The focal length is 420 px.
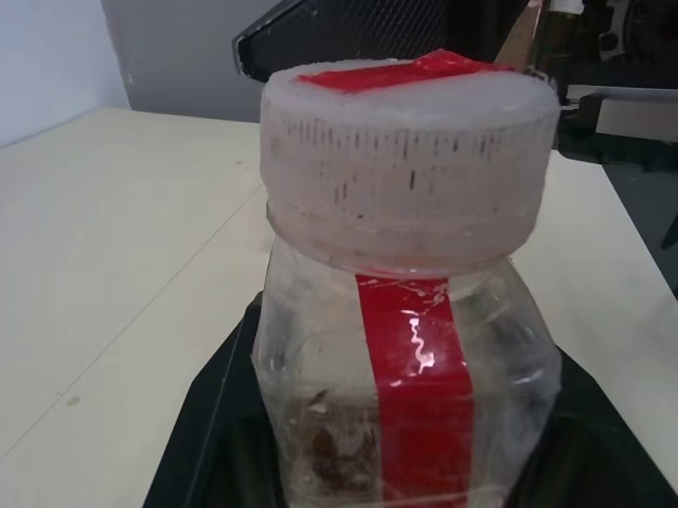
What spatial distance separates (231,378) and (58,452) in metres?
0.24

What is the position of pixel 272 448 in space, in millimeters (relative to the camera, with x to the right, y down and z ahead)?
(-10, 28, 61)

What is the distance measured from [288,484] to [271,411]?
0.50 inches

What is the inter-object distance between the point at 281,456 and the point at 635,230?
51.0cm

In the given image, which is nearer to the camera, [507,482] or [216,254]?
[507,482]

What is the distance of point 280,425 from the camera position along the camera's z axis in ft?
0.20

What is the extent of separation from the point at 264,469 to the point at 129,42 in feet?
2.88

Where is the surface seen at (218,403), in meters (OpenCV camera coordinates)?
(-0.017, 0.021, 0.060)

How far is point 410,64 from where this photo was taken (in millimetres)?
70

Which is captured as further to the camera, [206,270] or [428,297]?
[206,270]

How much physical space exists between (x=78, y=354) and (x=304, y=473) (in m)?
0.29

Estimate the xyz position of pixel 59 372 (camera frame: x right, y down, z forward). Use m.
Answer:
(-0.187, 0.078, 0.278)

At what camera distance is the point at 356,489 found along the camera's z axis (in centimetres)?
6.1

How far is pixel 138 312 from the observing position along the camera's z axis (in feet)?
1.06

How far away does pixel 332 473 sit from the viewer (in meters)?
0.06

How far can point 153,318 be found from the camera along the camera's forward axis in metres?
0.32

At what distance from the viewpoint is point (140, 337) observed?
0.991ft

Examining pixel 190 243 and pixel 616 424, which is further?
pixel 190 243

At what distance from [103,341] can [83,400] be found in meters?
0.05

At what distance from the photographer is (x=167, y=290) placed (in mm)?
344

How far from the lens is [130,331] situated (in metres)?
0.31
